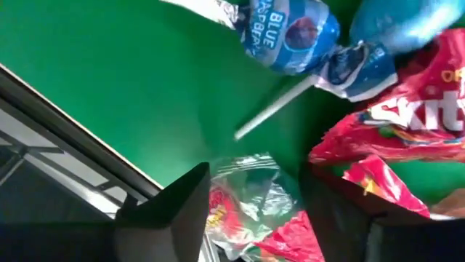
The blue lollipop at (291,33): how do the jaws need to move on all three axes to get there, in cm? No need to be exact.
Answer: Should be 0 centimetres to the right, 6 centimetres up and 3 centimetres back.
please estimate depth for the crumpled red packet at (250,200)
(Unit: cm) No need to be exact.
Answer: The camera is 11 centimetres from the crumpled red packet at (250,200).
